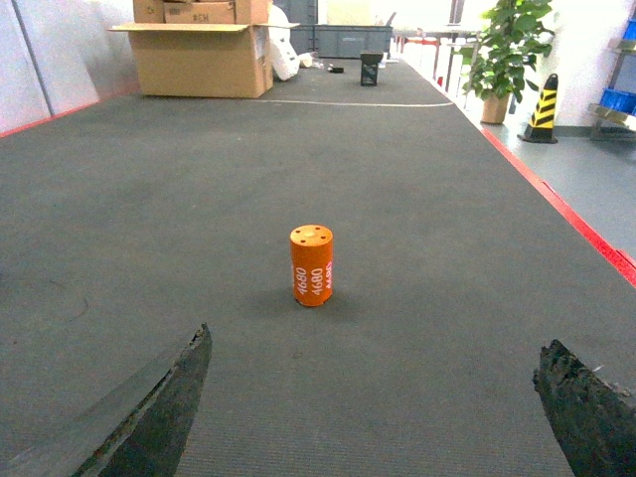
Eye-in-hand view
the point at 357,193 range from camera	733 millimetres.
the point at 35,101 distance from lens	1183 millimetres.
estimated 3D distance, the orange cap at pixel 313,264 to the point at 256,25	1281 millimetres.
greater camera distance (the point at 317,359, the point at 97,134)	The point at 97,134.
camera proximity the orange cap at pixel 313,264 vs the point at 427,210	The orange cap at pixel 313,264.
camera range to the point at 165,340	400 millimetres.
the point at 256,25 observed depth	1387 millimetres.
